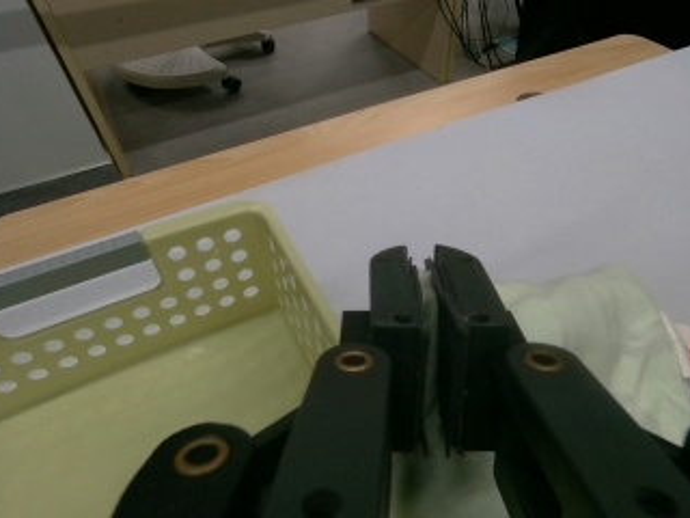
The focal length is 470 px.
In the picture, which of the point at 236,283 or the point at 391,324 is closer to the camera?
the point at 391,324

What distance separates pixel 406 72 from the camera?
177.4 centimetres

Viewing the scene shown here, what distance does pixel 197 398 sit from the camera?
270mm

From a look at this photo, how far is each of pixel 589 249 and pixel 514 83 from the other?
11.40 inches

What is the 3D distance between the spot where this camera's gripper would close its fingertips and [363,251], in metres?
0.230

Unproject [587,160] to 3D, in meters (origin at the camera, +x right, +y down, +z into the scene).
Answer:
(0.216, -0.087, 0.402)

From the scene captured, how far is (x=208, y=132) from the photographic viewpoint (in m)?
1.550

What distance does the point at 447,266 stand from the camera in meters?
0.099

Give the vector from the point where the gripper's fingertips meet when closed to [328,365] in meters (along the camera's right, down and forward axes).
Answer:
(-0.019, 0.008, -0.042)

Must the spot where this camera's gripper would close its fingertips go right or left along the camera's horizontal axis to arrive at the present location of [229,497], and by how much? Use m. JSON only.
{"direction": "left", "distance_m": 0.029}

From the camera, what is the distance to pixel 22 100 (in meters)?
1.161

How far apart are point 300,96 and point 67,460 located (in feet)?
5.197

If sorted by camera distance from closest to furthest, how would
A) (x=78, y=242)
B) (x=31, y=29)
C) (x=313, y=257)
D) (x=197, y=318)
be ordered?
1. (x=197, y=318)
2. (x=313, y=257)
3. (x=78, y=242)
4. (x=31, y=29)

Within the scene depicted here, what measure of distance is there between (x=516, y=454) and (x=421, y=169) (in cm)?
35.3

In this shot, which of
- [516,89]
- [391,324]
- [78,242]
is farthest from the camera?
[516,89]

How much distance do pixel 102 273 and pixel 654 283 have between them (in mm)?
340

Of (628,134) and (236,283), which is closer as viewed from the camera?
(236,283)

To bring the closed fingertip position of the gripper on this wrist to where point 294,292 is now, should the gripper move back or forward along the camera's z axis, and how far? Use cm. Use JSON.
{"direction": "forward", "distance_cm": 13.2}

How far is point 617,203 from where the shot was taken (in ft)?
1.188

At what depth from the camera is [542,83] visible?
1.762ft

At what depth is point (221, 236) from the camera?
25.9 cm

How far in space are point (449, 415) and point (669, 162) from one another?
0.425m

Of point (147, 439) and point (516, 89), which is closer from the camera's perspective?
point (147, 439)

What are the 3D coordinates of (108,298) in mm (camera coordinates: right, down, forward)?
(-158, 27, 323)

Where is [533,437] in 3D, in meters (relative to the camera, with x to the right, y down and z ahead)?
(0.025, 0.024, 0.060)

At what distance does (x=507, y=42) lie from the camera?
1792 mm

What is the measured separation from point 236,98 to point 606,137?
4.875 ft
